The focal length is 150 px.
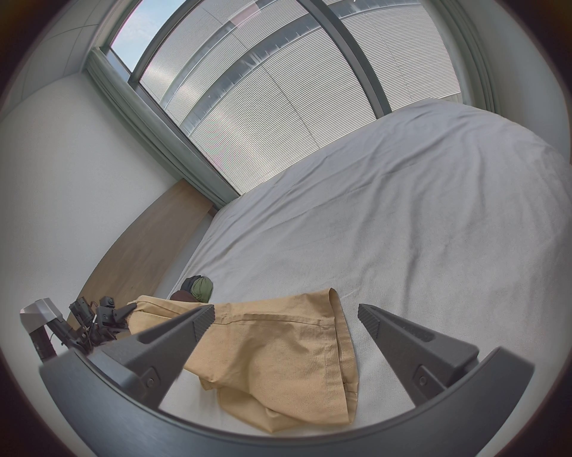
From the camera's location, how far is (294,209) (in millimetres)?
585

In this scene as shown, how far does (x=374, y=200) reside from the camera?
36.7 centimetres

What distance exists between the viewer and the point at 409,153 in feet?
1.287

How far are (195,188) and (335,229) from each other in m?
1.377

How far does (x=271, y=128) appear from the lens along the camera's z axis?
1.046m

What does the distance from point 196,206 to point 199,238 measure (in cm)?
29.8

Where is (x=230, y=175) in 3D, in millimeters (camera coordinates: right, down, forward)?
(-510, -490, 1337)

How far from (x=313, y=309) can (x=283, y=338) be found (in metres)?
0.074

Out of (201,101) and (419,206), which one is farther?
(201,101)

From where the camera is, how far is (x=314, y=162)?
832mm

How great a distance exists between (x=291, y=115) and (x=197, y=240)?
122.6 cm

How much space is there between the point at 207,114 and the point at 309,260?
1.367 m

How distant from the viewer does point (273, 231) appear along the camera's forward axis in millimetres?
567

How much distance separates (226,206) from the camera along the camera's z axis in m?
1.350

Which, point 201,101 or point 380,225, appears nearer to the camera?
point 380,225

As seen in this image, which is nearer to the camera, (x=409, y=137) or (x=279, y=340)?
(x=279, y=340)

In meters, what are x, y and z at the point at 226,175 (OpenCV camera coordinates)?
(-0.550, -0.495, 1.342)

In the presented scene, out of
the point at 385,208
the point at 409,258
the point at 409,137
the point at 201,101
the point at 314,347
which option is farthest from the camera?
the point at 201,101

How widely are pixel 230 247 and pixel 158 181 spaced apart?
1.085m

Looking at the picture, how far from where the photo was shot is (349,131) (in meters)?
0.997

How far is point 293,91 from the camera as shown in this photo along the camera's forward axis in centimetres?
86.0

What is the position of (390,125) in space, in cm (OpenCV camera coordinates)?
(53.9, -53.6, 61.0)

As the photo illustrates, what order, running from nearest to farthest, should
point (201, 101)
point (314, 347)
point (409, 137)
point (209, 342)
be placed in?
point (314, 347), point (209, 342), point (409, 137), point (201, 101)
